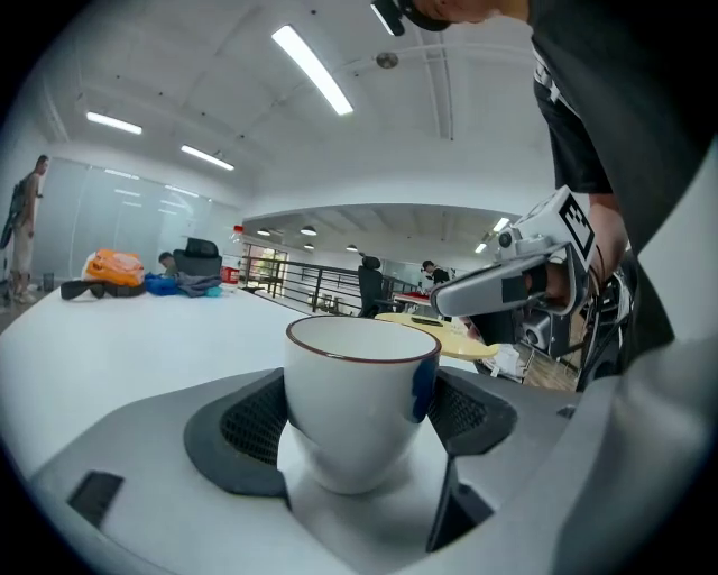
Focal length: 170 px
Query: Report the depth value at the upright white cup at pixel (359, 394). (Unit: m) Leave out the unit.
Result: 0.05
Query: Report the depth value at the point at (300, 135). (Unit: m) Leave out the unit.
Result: 2.77
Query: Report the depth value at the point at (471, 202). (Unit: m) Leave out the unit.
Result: 2.07
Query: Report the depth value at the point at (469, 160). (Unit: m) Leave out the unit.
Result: 2.02
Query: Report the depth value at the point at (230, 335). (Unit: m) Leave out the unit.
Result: 0.24
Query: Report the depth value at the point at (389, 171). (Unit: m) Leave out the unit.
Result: 2.54
